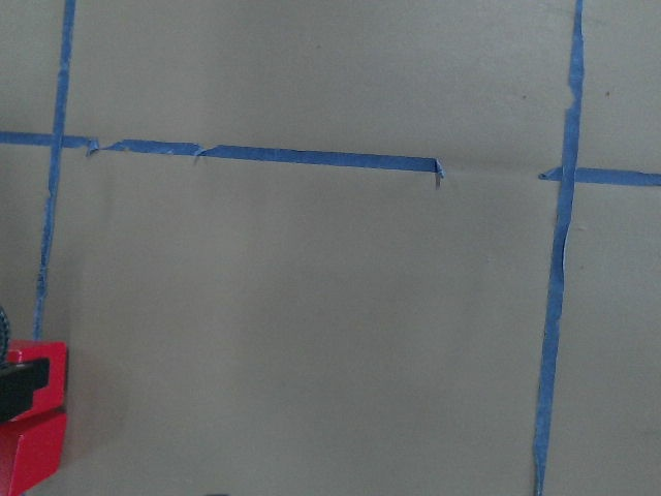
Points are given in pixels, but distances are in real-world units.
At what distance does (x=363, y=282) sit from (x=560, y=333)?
141 millimetres

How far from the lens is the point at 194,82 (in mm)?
375

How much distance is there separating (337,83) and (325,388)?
8.96 inches

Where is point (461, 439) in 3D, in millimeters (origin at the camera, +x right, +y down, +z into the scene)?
(92, 137, 339)

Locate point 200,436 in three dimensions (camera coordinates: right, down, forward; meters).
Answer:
(-0.101, 0.146, 0.367)

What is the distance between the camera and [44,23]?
0.397 metres

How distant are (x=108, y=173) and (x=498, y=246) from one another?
30.6 centimetres

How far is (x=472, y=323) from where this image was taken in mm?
339

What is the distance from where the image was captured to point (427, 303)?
1.130 ft

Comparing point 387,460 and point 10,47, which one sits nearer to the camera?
point 387,460

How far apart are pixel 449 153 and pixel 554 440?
21.3cm

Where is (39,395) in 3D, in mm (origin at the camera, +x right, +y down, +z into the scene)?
(-220, 112, 359)

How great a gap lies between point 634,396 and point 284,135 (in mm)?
307

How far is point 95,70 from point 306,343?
10.97 inches

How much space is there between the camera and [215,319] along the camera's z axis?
0.368 meters

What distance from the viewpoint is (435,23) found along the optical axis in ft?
1.144

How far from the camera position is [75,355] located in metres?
0.385

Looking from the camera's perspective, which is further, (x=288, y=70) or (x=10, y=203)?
(x=10, y=203)

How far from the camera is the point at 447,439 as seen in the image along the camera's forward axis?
0.340 m

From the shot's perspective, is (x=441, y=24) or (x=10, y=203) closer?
(x=441, y=24)

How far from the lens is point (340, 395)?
35.2 cm
